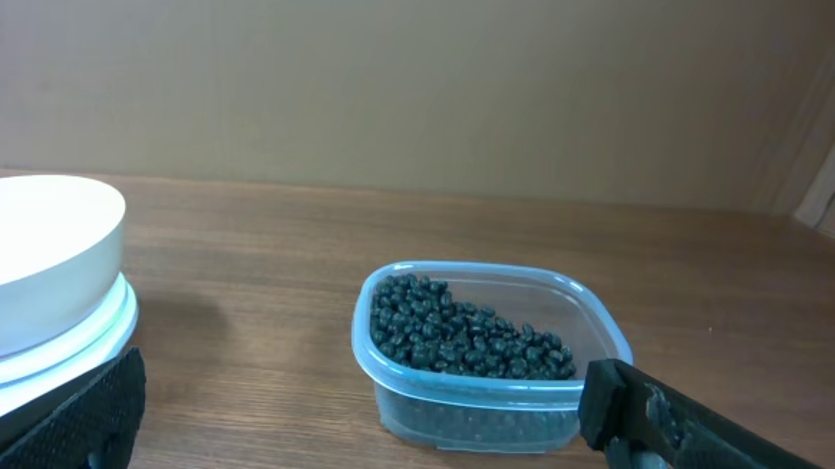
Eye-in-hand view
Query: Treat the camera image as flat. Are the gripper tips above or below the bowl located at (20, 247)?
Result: below
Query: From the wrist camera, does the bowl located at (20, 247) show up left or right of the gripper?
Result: left
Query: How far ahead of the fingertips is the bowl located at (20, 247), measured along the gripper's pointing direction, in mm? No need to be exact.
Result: 251 mm
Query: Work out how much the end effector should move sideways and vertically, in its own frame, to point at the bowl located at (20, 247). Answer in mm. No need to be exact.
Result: 283 mm left, then 110 mm down
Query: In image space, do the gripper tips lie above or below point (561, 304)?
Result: below
